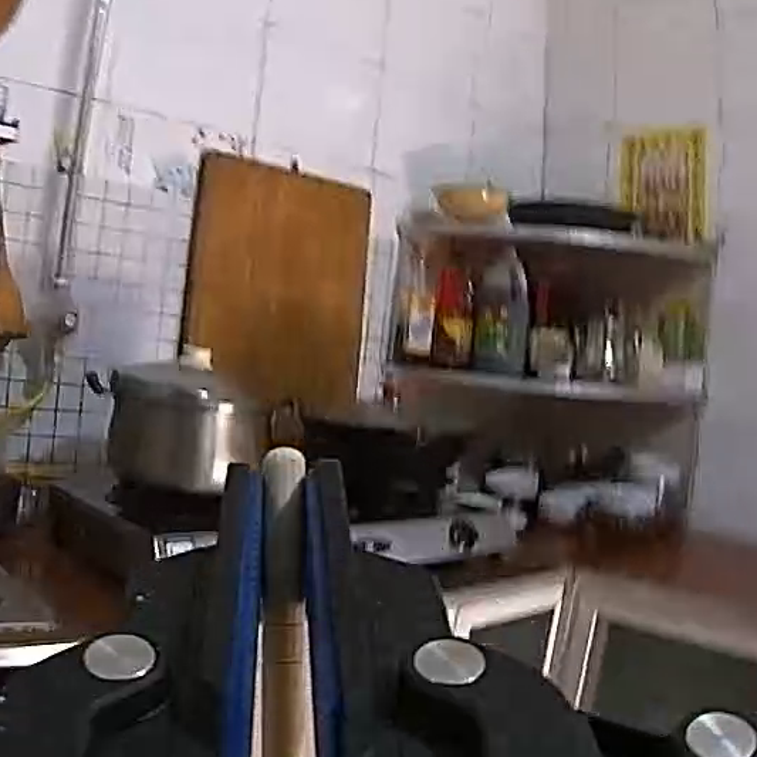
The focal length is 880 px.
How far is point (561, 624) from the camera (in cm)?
143.1
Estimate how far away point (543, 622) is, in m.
1.41
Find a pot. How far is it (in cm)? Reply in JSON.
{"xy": [182, 419], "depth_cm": 120.9}
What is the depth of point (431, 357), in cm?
192.9
